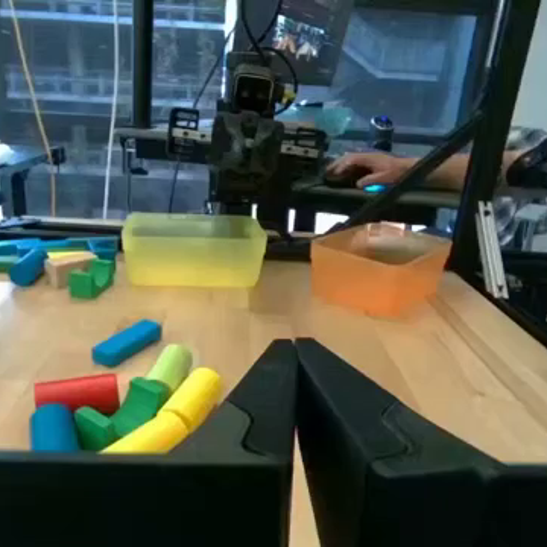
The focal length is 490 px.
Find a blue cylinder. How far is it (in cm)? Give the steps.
Pixel: (52, 420)
Opposite edges: (31, 427), (73, 427)
Size in the image = 73 - 31 = 42 px
Physical size ≈ 2.7 cm
Depth = focal length × physical size / size in the image = 490 × 2.7 / 42 = 31.5 cm
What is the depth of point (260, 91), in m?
0.568
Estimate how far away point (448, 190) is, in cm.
95.1
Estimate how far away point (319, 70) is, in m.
1.362
